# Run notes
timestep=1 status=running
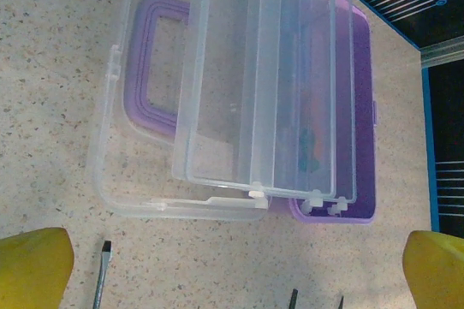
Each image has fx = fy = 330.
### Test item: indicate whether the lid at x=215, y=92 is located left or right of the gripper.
Should be left.

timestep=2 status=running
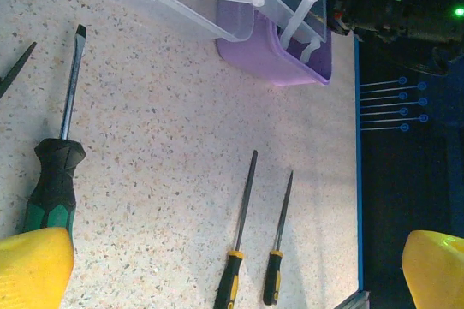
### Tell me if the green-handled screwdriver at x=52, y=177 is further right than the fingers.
No.

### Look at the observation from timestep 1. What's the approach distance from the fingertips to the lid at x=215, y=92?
Approx. 0.251 m.

